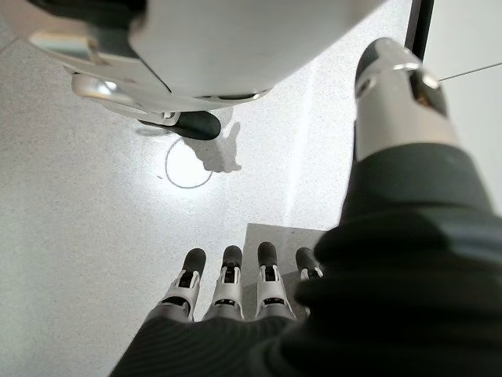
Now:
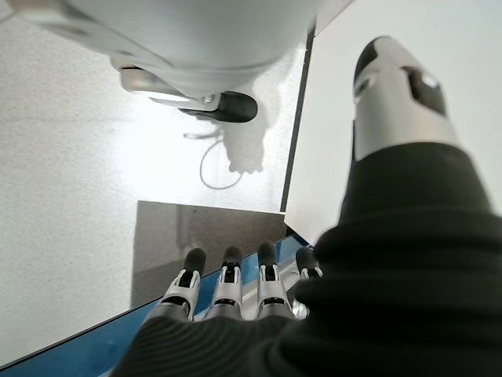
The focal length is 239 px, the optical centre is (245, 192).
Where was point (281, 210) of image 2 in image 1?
hidden
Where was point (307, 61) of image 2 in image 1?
hidden
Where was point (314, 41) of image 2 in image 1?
hidden
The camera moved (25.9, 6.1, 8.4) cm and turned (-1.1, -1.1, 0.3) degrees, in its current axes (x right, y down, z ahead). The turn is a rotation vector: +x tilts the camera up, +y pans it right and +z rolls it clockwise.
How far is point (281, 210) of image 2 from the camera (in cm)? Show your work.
Same point in image 1: hidden, so can't triangulate
Depth by eye ≈ 53.5 cm
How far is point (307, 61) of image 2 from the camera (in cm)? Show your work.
Same point in image 1: hidden, so can't triangulate
Depth by eye ≈ 46.7 cm
